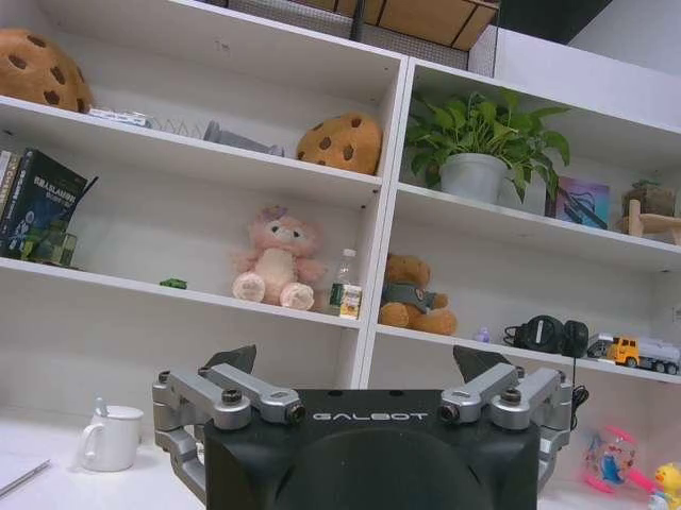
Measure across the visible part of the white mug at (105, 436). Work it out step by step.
Physical size ≈ 10.1 cm
Opposite edges: (83, 431), (138, 445)
Apparent size = √((138 − 83)² + (445 − 431)²) = 57 px
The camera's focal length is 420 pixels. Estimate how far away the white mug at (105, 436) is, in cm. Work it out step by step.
Distance from the camera = focal length × physical size / apparent size = 420 × 10.1 / 57 = 74.4 cm
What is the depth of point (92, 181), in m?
1.125
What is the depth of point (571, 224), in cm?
108.3
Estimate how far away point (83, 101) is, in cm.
107.5
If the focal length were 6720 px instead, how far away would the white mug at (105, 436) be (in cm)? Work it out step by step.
Distance from the camera = focal length × physical size / apparent size = 6720 × 10.1 / 57 = 1190.7 cm
